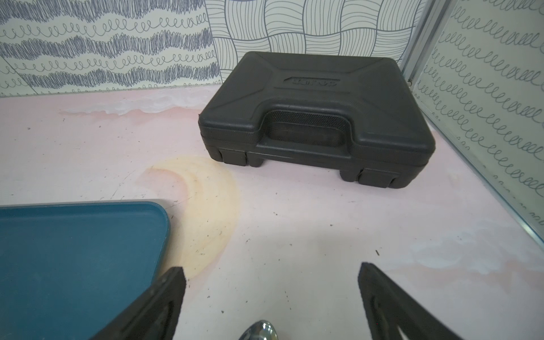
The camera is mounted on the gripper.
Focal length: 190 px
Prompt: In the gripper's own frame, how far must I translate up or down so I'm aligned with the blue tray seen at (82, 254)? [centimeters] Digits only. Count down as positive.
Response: 6.0

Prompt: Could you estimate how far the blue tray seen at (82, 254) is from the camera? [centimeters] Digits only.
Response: 17.8

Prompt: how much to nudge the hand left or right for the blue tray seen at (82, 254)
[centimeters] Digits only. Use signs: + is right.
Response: -17.6

